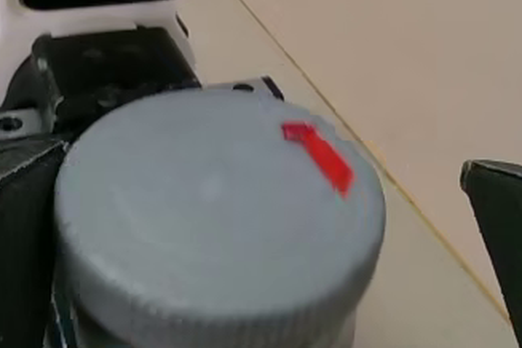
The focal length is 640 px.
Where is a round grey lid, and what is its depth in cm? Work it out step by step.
Position in the image: (209, 205)
Endpoints: (56, 223), (383, 223)
Size in pixels = 383 - 56 = 327 px
Physical size ~ 4.4 cm
Depth = focal length * physical size / size in pixels = 640 * 4.4 / 327 = 8.6 cm
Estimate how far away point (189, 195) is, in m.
0.087
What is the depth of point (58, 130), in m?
0.143
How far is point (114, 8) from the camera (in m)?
0.159
